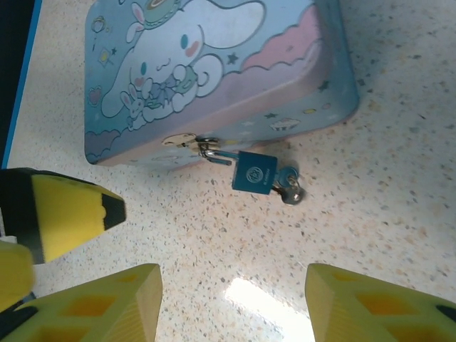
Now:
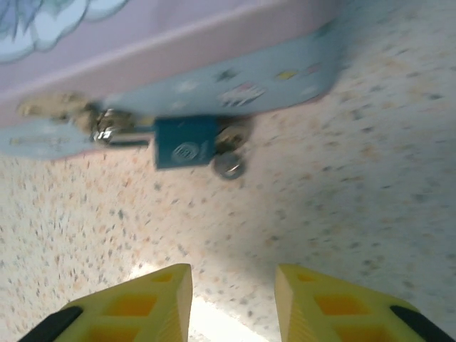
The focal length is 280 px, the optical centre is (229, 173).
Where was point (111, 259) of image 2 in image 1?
[209, 212]
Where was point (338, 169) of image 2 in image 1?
[353, 121]
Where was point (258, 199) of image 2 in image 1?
[301, 153]
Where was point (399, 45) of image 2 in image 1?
[386, 28]
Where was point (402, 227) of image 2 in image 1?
[404, 153]
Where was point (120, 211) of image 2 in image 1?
[212, 179]
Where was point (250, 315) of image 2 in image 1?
[303, 234]
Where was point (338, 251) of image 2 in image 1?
[359, 179]
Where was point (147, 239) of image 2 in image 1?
[231, 195]
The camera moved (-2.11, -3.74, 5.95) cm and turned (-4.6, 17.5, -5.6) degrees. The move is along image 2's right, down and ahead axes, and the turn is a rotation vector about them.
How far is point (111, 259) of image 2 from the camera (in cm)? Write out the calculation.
In image 1: (209, 212)
Lens distortion: small
With the camera's turn undone = (209, 212) rotated by (4.6, -17.5, 5.6) degrees = (116, 185)
Parallax in y = 185 - 259 = -74 px
Pixels from centre = 185 - 173 = 12 px
Depth = (focal length * move down - pixels from centre * move ahead) / parallax = (280 * (-3.74) - 12 * 5.95) / (-74) = (-1047.2 - 71.4) / (-74) = -1118.6 / (-74) = 15.1 cm
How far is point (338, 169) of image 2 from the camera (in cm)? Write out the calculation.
In image 1: (353, 121)
Lens distortion: small
With the camera's turn undone = (353, 121) rotated by (4.6, -17.5, 5.6) degrees = (267, 110)
Parallax in x = 267 - 338 = -71 px
Pixels from centre = 267 - 229 = 38 px
Depth = (focal length * move right - pixels from centre * move ahead) / parallax = (280 * (-2.11) - 38 * 5.95) / (-71) = (-590.8 - 226.1) / (-71) = -816.9 / (-71) = 11.5 cm
